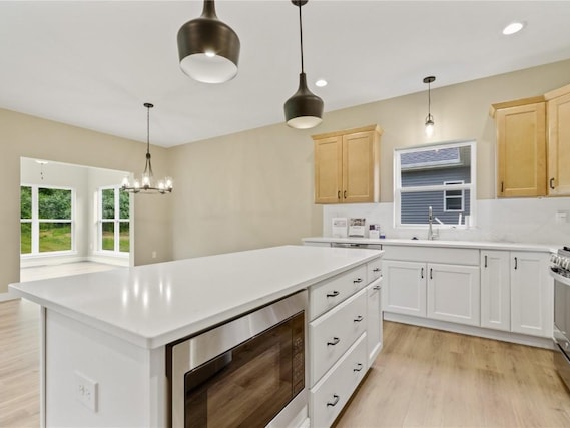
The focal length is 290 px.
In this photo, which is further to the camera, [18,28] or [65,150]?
[65,150]

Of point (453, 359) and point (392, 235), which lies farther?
point (392, 235)

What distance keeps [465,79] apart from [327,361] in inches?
143

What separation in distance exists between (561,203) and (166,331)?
3.92 metres

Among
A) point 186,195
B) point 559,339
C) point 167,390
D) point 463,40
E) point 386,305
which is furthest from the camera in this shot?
point 186,195

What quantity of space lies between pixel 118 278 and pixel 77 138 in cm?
496

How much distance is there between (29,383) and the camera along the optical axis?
2.08 m

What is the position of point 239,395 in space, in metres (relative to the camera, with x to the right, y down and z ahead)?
(-0.16, 0.65, 1.05)

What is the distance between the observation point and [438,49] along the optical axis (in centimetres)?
294

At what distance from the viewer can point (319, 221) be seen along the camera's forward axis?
4.61 m

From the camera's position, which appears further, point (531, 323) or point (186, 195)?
point (186, 195)

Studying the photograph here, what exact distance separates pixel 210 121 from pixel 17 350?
12.8 feet

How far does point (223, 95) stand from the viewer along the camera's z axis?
3.93m

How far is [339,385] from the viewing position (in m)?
1.71

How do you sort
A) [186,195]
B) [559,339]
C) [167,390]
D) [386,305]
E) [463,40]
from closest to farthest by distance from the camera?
[167,390]
[559,339]
[463,40]
[386,305]
[186,195]

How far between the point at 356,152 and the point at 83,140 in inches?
187

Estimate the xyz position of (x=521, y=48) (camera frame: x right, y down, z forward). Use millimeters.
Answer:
(2289, -1607, 2955)

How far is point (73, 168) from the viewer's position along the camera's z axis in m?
8.01

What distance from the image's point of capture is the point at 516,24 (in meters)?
2.59

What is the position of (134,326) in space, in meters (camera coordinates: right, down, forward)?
(-0.40, 0.30, 0.76)

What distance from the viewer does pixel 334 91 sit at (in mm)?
3850

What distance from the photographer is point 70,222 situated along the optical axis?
26.6 feet

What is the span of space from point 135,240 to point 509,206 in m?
6.23
